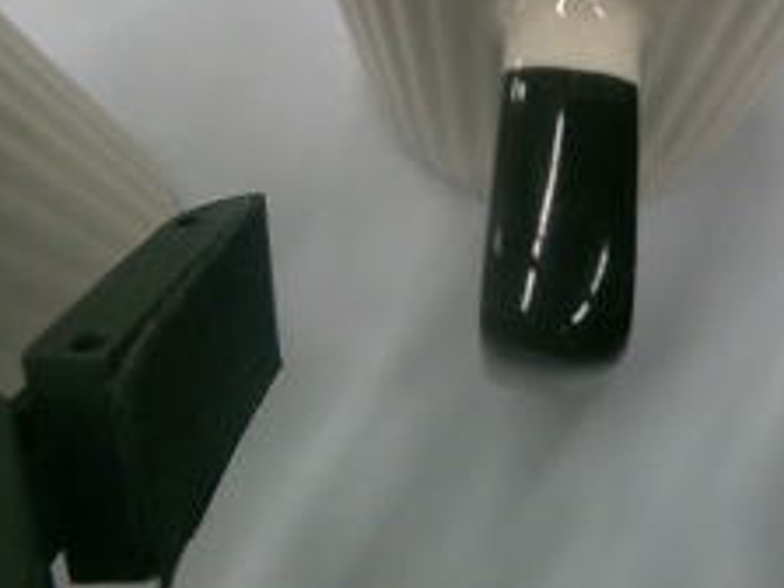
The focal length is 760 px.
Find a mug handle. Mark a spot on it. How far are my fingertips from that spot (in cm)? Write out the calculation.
Where the fingertips would meet: pixel (552, 232), depth ≈ 11.2 cm
Mug handle: pixel (561, 201), depth ≈ 7.2 cm
Forward = object depth − fingertip depth = 7.2 − 11.2 = -4.0 cm
Right of the fingertips ≈ -0.3 cm
Down from the fingertips ≈ -0.5 cm
Total distance = √(forward² + right² + down²) = √((-4.0)² + (-0.3)² + (-0.5)²) = 4.0 cm
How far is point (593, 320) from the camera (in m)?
0.070
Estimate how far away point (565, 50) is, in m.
0.074
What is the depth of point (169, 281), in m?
0.075
